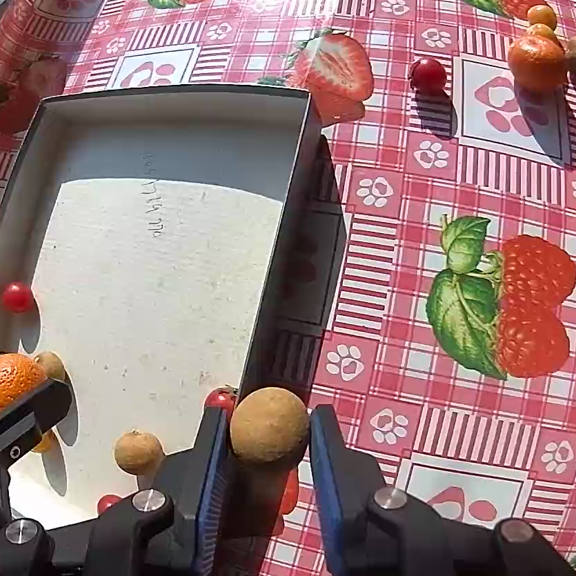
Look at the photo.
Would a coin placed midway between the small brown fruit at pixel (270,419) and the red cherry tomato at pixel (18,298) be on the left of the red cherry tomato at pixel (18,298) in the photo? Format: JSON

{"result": "no"}

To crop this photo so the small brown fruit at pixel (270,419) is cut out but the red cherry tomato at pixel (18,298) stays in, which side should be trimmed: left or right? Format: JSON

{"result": "right"}

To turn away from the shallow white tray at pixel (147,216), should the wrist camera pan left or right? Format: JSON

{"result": "right"}

